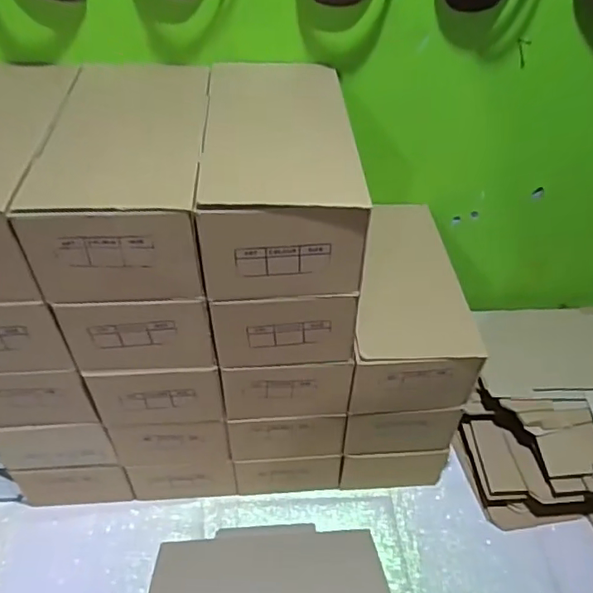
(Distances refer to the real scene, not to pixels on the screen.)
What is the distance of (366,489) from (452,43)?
1.948ft

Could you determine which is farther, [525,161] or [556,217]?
[556,217]

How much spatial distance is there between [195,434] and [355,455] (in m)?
0.22

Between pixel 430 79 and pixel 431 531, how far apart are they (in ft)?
1.93

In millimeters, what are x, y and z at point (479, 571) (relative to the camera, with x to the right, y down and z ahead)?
(238, 359, 705)

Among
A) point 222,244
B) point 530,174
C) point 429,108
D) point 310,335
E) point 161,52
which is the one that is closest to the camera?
point 222,244

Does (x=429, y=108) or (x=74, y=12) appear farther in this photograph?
(x=429, y=108)

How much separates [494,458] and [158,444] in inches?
17.98

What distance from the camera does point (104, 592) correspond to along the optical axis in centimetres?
67.1

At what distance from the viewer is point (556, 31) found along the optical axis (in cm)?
59.9

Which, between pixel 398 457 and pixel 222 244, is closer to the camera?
pixel 222 244

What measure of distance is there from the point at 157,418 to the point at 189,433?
44 millimetres

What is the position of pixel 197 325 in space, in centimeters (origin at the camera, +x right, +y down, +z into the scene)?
(-9.3, 2.7, 50.8)

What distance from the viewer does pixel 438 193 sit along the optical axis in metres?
0.76

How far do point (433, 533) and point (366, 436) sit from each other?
0.19 metres

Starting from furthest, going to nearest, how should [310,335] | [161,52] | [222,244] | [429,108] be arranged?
[429,108] → [161,52] → [310,335] → [222,244]

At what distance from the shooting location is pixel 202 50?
1.976 ft

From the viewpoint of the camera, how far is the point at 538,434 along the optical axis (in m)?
0.72

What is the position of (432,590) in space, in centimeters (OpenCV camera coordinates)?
(17.3, 37.3, 68.7)

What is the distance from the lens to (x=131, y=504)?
2.485ft

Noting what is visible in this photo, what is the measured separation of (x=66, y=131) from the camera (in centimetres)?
49.3

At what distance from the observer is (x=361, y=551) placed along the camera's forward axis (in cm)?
69.8

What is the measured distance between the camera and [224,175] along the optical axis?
0.44m
